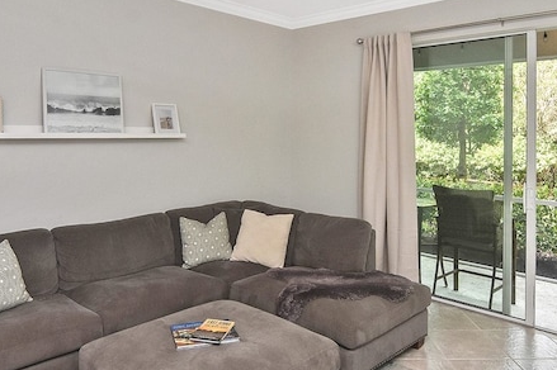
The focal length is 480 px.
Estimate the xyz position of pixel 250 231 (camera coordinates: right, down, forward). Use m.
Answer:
(-0.23, 0.39, 3.96)

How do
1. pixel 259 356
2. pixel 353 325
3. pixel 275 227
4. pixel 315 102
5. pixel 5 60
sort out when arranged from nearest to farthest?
pixel 259 356 < pixel 353 325 < pixel 5 60 < pixel 275 227 < pixel 315 102

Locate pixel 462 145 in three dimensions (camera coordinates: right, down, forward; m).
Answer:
(1.56, -0.34, 4.05)

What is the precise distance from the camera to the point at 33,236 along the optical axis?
3.14m

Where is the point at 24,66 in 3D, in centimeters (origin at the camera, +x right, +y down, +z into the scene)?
(-174, -81, 328)

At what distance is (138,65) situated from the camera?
391 centimetres

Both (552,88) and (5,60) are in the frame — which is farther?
(552,88)

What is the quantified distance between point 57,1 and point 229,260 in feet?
7.54

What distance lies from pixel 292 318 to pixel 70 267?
5.12 feet

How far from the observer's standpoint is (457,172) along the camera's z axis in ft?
13.5

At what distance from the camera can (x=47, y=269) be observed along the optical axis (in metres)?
3.12

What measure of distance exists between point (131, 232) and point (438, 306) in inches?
107

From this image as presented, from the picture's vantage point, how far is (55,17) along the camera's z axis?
3.41 m

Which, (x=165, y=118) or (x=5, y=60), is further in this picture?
(x=165, y=118)

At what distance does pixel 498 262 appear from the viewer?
154 inches

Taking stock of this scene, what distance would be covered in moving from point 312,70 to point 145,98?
1854 millimetres

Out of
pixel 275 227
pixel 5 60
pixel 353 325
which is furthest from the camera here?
pixel 275 227

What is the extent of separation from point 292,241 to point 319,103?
167 cm

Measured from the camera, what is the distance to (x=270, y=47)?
4973 millimetres

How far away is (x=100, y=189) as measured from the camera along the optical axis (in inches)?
146

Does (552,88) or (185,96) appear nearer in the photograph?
(185,96)

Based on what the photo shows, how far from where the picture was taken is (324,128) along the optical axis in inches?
195

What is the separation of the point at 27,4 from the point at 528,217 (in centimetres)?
396
